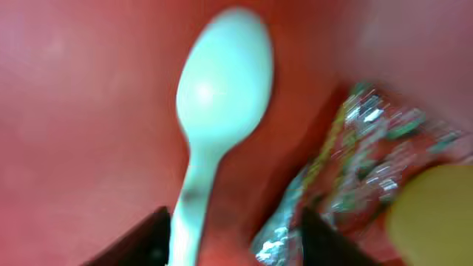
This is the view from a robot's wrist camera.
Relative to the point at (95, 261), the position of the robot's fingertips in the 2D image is higher.
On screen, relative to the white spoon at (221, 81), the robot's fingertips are lower.
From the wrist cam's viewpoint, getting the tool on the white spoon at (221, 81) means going up.
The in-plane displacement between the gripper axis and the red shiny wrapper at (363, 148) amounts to 5.7 centimetres right and 2.0 centimetres up.
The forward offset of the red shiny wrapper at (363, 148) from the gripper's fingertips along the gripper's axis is 2.2 centimetres.
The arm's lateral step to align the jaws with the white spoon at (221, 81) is 0.5 centimetres left.
